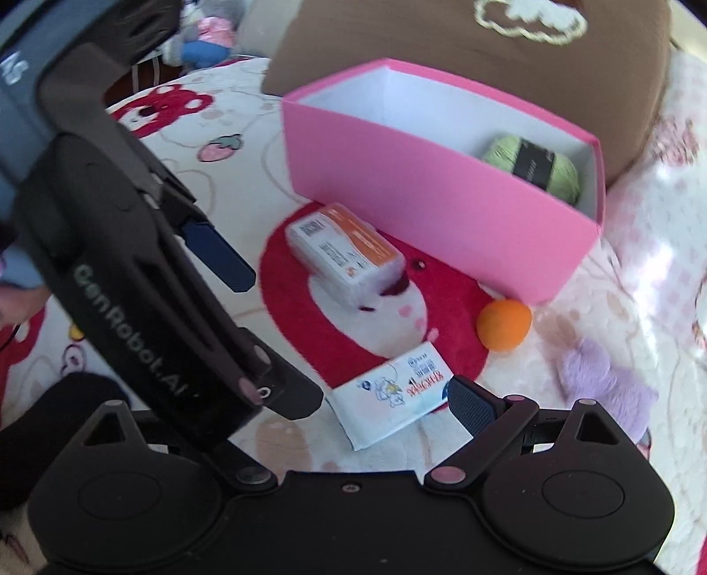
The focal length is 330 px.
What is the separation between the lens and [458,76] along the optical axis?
1.024 feet

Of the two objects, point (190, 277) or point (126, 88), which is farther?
point (126, 88)

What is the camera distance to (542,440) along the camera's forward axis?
0.258ft

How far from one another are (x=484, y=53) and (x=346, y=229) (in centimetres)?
31.4

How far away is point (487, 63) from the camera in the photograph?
309 millimetres

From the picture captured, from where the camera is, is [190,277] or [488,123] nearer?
[190,277]

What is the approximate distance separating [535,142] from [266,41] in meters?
0.870

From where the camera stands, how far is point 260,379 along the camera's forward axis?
9.5 cm

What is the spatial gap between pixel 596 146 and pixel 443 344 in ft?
0.939

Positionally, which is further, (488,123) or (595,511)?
(488,123)

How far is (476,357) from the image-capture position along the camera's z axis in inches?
9.47

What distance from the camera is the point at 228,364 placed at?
0.072 metres

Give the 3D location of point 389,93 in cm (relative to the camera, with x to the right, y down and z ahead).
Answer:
(5.4, -28.8, 38.2)

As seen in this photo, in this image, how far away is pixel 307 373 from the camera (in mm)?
224

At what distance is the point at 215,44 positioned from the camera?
758 millimetres

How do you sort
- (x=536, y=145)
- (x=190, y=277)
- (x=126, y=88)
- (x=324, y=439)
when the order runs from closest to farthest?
(x=190, y=277)
(x=324, y=439)
(x=536, y=145)
(x=126, y=88)

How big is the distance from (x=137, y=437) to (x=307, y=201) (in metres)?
0.307

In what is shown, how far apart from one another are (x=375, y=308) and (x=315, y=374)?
0.240 ft

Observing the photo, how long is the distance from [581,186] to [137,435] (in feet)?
1.322

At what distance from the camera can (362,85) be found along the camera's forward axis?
0.334m

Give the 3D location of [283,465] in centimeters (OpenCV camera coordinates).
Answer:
(-4.1, 9.9, 18.3)

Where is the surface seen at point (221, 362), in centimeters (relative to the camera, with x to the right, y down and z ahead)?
(-2.9, 1.3, 6.9)

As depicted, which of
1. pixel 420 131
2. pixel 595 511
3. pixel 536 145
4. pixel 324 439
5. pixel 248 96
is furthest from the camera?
pixel 248 96
